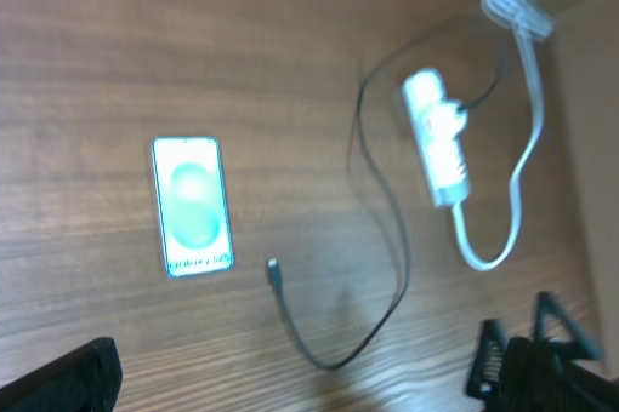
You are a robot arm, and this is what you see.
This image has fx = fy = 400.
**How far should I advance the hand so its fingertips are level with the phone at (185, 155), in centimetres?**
34.3

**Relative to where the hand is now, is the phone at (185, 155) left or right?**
left

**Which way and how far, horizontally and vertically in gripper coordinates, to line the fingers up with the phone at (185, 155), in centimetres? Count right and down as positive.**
(-14.0, 5.4)

